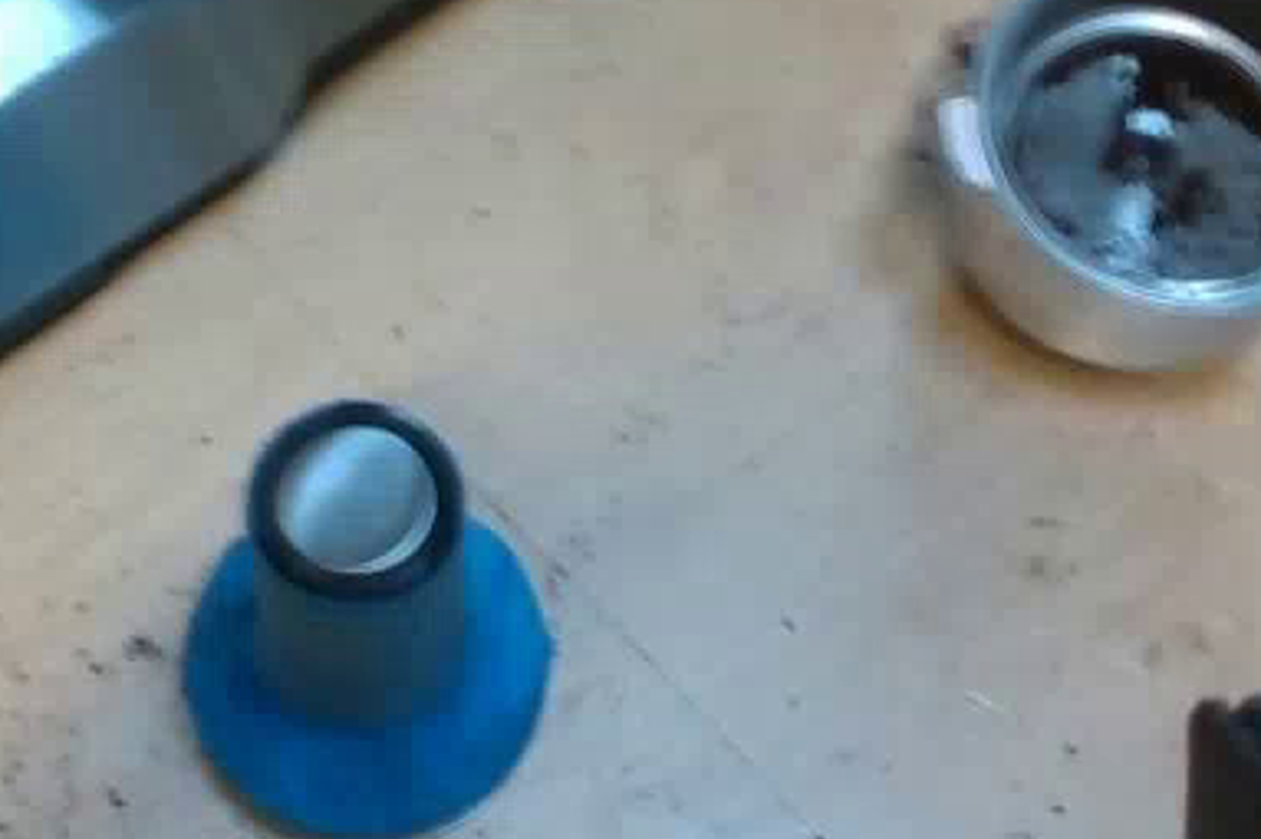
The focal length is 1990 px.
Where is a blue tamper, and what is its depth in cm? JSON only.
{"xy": [367, 633], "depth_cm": 22.7}
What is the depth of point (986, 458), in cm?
30.7
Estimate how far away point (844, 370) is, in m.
0.311
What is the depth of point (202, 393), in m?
0.301
